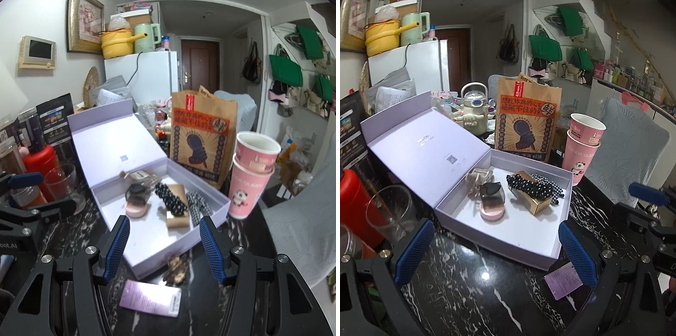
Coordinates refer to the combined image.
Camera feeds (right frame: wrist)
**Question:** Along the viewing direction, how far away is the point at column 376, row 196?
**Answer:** Its depth is about 19.5 centimetres.

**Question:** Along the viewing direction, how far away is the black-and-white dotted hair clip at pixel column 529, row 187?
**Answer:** Its depth is about 30.6 centimetres.

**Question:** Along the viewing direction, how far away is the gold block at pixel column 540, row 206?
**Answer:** Its depth is about 31.3 centimetres.

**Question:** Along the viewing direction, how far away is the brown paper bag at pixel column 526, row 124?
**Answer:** Its depth is about 38.1 centimetres.

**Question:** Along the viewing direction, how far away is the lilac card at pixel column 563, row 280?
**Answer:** Its depth is about 20.2 centimetres.

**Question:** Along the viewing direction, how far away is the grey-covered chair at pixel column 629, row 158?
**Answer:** Its depth is about 67.8 centimetres.

